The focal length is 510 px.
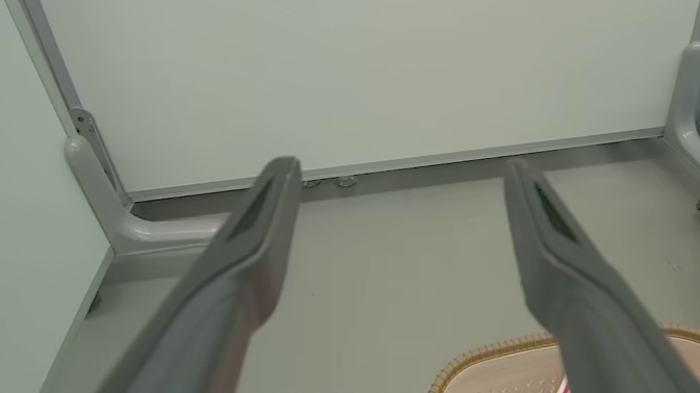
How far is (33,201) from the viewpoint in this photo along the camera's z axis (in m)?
0.58

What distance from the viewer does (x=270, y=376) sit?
65.5cm

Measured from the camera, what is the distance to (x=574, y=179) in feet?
2.90

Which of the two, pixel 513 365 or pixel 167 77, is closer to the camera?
pixel 513 365

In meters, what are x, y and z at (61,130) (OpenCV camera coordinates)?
(-0.355, -0.082, 0.642)

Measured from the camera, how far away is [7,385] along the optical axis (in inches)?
20.43

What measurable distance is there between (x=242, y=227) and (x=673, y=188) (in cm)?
93.2

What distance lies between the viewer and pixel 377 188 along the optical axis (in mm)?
927

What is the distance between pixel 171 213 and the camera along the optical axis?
90.1cm

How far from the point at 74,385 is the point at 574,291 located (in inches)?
29.27

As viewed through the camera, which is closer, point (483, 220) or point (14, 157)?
point (14, 157)

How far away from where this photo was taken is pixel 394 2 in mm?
692

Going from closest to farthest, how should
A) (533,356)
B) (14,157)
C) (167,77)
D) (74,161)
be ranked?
(533,356), (14,157), (74,161), (167,77)

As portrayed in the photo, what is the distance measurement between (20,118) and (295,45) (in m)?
0.35

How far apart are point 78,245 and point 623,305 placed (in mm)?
705

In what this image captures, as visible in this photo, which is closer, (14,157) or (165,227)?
(14,157)

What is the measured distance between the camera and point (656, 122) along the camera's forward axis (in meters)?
0.84

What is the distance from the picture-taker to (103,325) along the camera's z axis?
749mm

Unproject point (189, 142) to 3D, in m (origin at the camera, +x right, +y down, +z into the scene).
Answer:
(-0.248, -0.085, 0.805)

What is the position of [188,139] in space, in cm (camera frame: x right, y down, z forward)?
(-24.9, -8.9, 80.3)

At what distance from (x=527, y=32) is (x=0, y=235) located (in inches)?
27.83

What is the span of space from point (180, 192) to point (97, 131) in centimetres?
15.9

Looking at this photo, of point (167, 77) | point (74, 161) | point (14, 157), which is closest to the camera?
point (14, 157)
